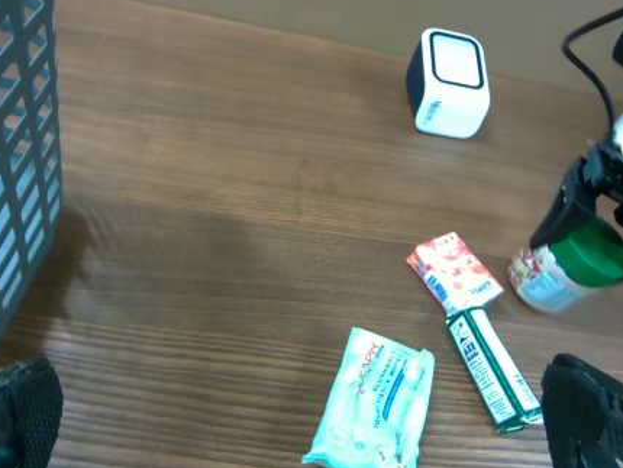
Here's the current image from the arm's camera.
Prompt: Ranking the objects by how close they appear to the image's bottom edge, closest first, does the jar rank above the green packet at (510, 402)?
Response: No.

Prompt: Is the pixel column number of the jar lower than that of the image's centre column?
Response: No.

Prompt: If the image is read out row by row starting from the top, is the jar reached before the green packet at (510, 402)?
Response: Yes.

